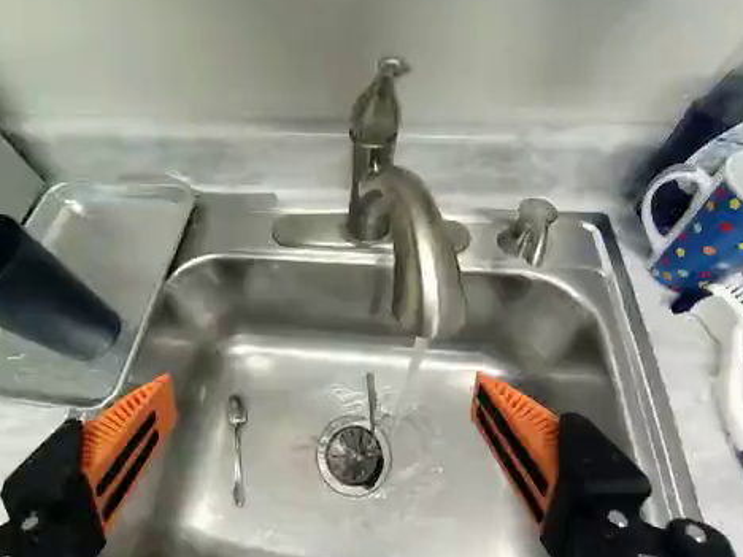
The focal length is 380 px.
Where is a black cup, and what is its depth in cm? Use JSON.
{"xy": [13, 265], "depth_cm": 31.1}
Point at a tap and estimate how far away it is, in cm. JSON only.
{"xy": [524, 237], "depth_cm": 46.5}
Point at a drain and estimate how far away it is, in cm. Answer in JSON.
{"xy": [353, 454], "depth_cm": 57.6}
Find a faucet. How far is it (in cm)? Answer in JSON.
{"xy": [391, 200], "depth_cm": 28.4}
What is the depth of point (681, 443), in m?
0.354
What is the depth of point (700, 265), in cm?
38.9
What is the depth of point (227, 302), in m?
0.602
